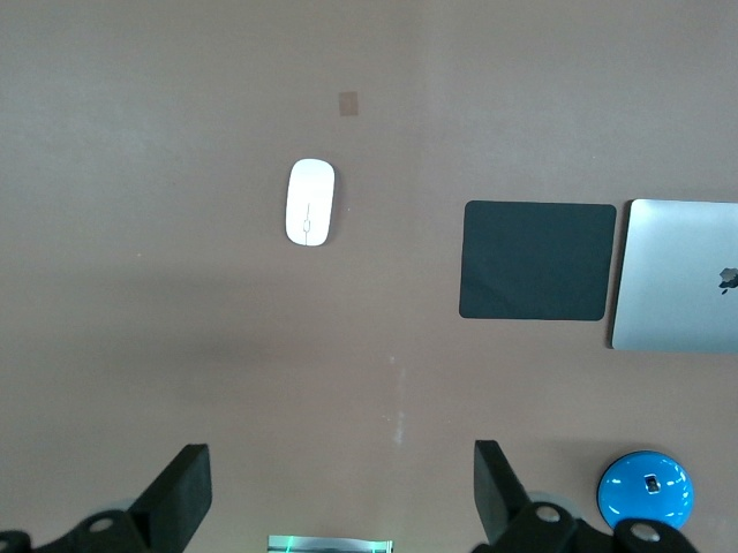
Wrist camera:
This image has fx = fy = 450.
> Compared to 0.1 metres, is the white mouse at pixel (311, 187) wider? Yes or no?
No.
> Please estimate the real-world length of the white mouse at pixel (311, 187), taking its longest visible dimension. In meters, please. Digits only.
0.111
